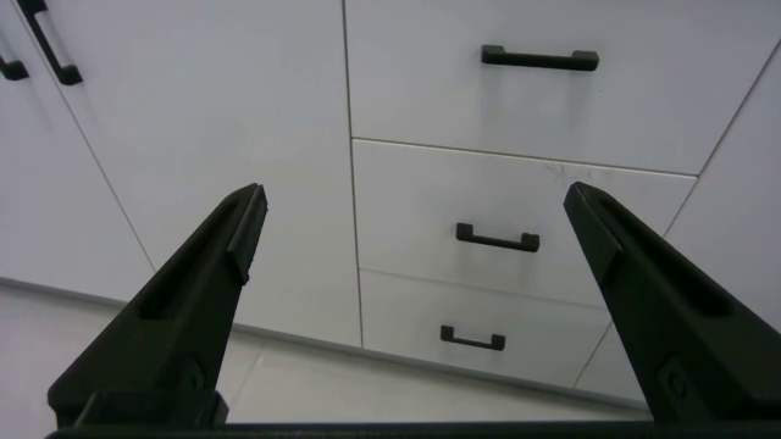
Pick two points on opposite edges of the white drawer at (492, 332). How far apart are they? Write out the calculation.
Real span ≈ 36.0 cm
Endpoints: (362, 311), (593, 349)
Span in pixels = √((593 − 362)² + (349 − 311)²) = 234 px
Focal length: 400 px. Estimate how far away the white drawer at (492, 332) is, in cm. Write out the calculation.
Depth = focal length × real span / span in pixels = 400 × 36.0 / 234 = 61.5 cm
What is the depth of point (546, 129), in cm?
41.7
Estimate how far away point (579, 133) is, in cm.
41.3
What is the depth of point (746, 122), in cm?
37.8
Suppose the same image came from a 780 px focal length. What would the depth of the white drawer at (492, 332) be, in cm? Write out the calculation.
Depth = focal length × real span / span in pixels = 780 × 36.0 / 234 = 120.0 cm
